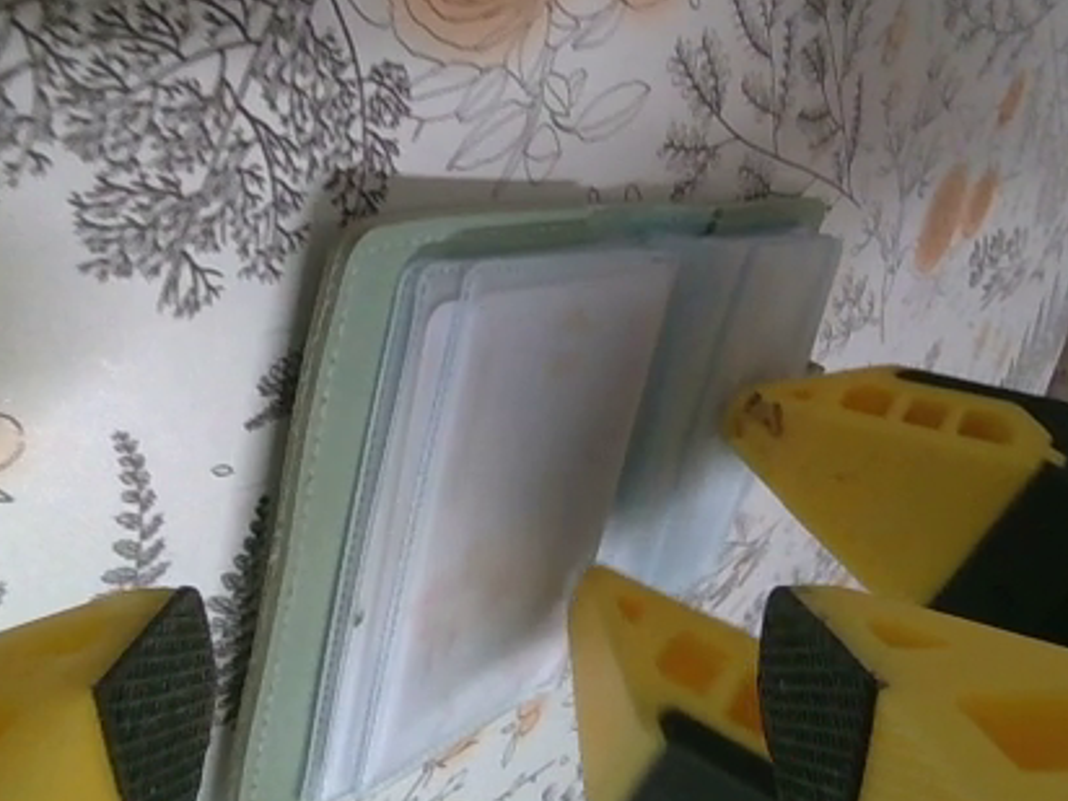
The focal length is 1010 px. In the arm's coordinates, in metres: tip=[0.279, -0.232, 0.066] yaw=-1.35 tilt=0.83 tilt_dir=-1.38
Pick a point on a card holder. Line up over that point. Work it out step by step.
Card holder: at (519, 382)
Spot straight below the gripper: (172, 417)
Error right in the picture ≈ 0.054 m
Error up in the picture ≈ -0.017 m (measured parallel to the ground, though from here the point appears above the landing spot)
Picture right, in the arm's axes = (cos(yaw), sin(yaw)) = (cos(-1.35), sin(-1.35)) = (0.219, -0.976)
Picture up, in the arm's axes = (-sin(yaw), cos(yaw)) = (0.976, 0.219)
Move = error right × picture right + error up × picture up = 0.054 × (0.219, -0.976) + (-0.017) × (0.976, 0.219) = (-0.005, -0.056) m
Target = tip + move = (0.279, -0.232) + (-0.005, -0.056) = (0.274, -0.288) m
Distance to move = √((-0.005)² + (-0.056)²) = 0.056 m
Lined up already (within 0.02 m)? 0.056 ≥ 0.02, so no
